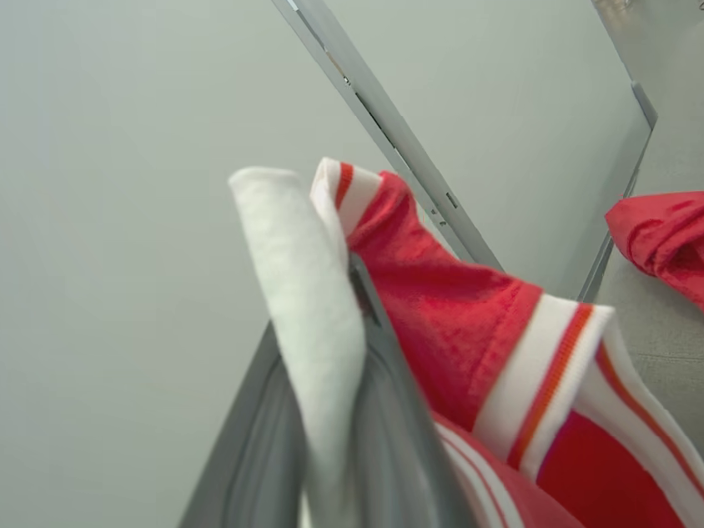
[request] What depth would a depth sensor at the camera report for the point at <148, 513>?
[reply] 42.6 cm
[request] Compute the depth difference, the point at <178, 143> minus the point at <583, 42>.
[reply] -66.9 cm
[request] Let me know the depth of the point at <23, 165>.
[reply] 37.4 cm
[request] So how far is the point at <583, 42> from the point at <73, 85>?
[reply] 128.4 cm
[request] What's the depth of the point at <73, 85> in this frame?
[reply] 40.5 cm
